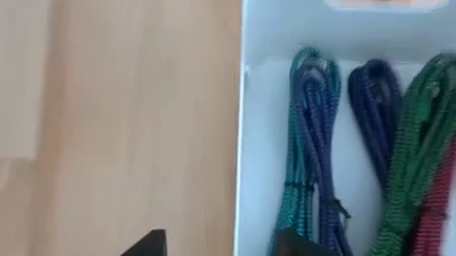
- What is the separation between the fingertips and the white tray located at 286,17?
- 13.3 cm.
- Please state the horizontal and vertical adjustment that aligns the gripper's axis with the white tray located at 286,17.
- Right by 3.8 cm, then up by 6.7 cm.
